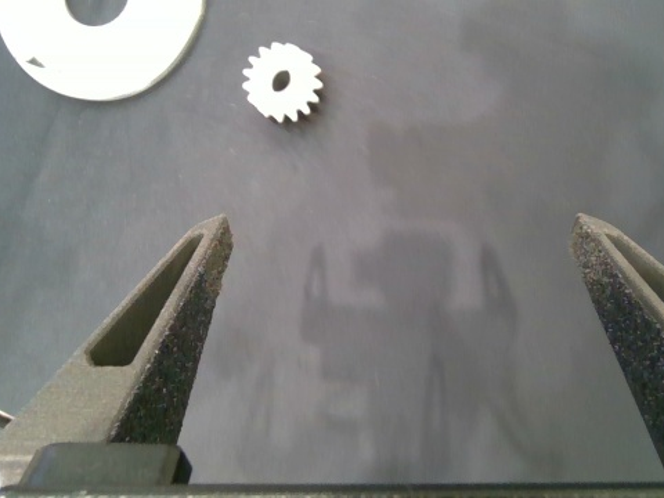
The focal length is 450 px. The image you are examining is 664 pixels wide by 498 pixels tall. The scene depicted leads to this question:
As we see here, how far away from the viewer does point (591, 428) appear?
256mm

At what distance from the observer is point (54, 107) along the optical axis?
0.309m

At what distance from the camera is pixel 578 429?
0.257 metres

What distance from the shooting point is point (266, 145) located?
28.6cm

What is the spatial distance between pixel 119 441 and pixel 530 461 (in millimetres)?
265

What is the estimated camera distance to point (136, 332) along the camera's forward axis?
3.57 inches

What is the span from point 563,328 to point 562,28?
0.177 meters

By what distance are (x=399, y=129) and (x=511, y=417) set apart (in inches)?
7.36

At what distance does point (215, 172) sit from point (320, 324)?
118 mm

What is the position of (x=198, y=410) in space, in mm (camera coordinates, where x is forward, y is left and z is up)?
(297, 86, -105)

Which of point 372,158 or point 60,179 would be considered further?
point 60,179

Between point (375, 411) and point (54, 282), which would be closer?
point (375, 411)

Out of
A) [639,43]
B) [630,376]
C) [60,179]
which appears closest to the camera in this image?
[630,376]

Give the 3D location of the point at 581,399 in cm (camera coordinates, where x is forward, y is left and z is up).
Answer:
(25.7, -14.8, -8.9)

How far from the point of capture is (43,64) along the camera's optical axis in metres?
0.299

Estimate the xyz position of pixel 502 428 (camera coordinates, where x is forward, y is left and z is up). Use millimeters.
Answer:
(265, -103, -108)

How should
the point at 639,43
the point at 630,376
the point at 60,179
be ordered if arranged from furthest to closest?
the point at 60,179 > the point at 639,43 > the point at 630,376

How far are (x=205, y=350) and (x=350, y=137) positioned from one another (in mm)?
165

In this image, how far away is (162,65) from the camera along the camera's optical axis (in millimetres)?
289

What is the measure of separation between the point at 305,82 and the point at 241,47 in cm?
5.9

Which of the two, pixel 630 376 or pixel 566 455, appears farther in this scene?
pixel 566 455

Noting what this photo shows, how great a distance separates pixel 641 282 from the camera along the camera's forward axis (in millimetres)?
91

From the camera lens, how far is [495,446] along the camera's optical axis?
10.45 inches
